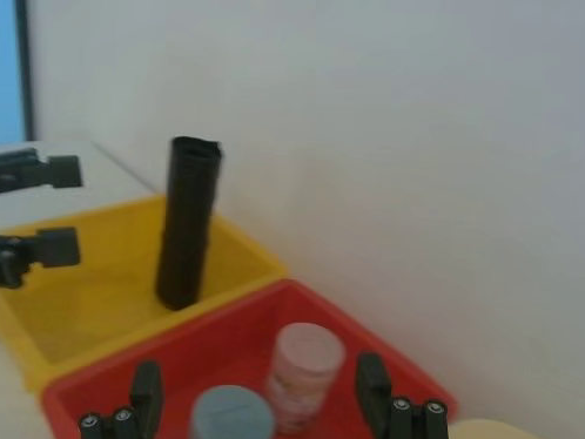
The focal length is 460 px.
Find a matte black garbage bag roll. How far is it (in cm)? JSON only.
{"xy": [195, 157], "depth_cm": 36.5}
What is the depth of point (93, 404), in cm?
30.8
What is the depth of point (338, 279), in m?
0.46
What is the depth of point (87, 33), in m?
0.67
